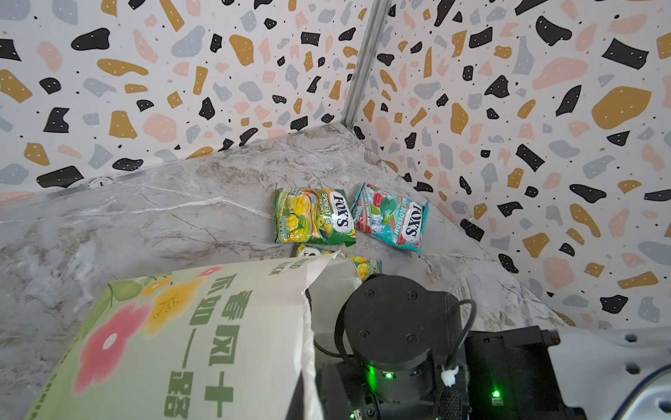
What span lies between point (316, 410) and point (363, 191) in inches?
21.36

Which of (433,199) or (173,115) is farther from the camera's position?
(433,199)

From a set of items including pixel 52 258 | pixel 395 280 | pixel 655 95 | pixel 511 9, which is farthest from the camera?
pixel 511 9

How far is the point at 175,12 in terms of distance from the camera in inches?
17.59

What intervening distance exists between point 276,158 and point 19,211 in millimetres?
428

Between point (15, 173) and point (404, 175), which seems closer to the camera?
point (15, 173)

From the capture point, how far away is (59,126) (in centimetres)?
43.3

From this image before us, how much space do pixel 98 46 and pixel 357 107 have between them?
0.603m

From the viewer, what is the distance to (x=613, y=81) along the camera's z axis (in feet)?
1.587

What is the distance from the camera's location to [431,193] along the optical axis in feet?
2.505

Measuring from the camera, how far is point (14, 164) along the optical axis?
0.422m

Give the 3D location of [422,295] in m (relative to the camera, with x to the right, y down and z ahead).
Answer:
(0.057, 0.053, 0.194)

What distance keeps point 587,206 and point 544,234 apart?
0.088 meters

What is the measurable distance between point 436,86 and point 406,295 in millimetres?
599

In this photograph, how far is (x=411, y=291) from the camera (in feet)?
0.648

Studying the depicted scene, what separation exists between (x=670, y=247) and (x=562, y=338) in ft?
1.612

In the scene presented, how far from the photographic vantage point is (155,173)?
1.774ft

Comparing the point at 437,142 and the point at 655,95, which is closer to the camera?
the point at 655,95

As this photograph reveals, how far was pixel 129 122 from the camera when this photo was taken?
49.5 centimetres

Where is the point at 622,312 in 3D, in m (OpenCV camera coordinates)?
(0.533, 0.177, 0.564)

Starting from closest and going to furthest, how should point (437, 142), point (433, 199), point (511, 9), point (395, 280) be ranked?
1. point (395, 280)
2. point (511, 9)
3. point (437, 142)
4. point (433, 199)

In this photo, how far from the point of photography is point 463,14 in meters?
0.593

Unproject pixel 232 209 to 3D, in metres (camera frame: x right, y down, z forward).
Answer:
(-0.189, -0.001, 0.530)
